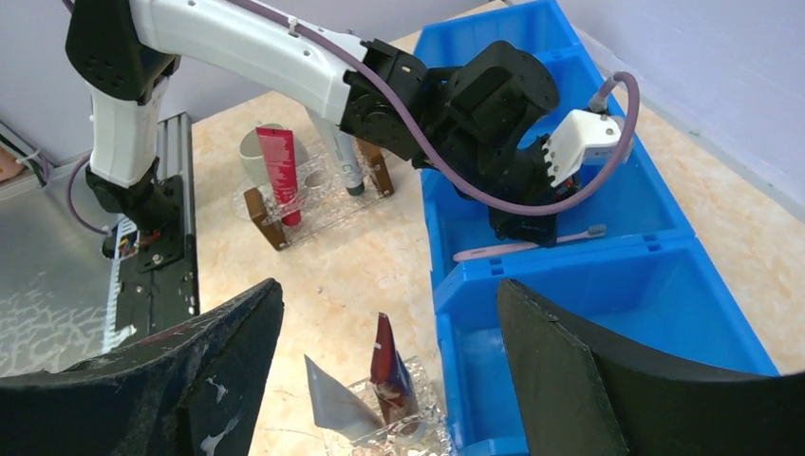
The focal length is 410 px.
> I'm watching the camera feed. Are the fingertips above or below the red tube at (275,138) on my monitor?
Below
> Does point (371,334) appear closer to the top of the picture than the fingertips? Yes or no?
No
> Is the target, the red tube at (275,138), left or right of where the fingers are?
Left
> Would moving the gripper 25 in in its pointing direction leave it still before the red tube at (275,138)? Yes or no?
No
